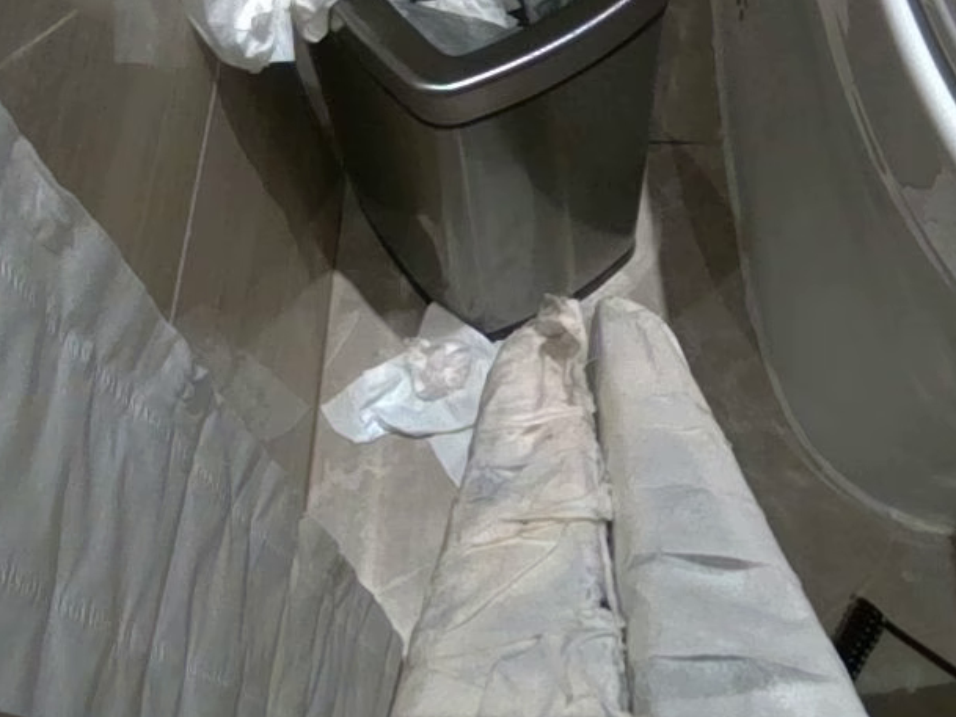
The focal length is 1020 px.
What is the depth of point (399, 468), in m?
0.74
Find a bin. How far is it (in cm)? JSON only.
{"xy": [488, 118], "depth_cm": 53.4}
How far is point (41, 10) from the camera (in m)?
0.37
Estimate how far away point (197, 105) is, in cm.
51.9
